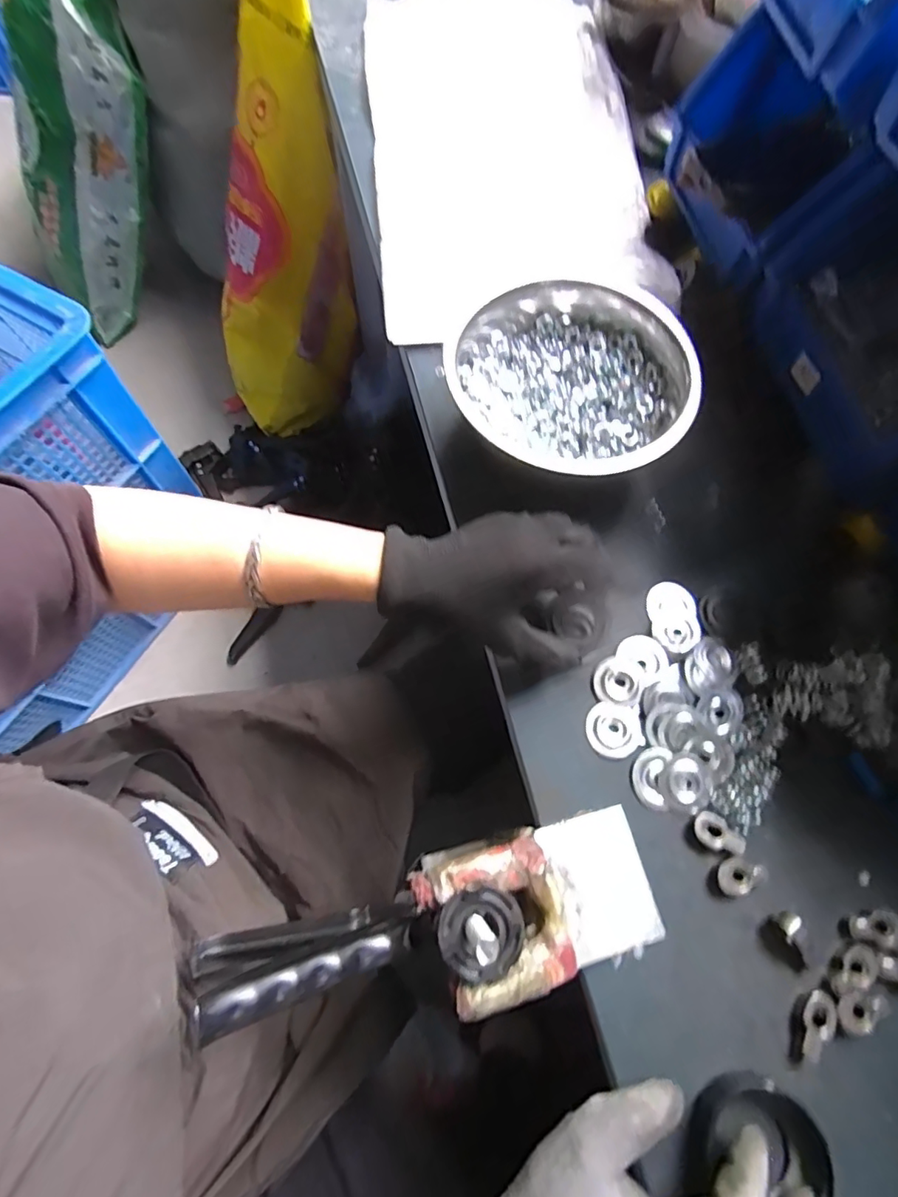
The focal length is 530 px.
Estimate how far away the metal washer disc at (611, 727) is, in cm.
36.4
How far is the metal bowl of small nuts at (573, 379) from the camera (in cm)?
41.9
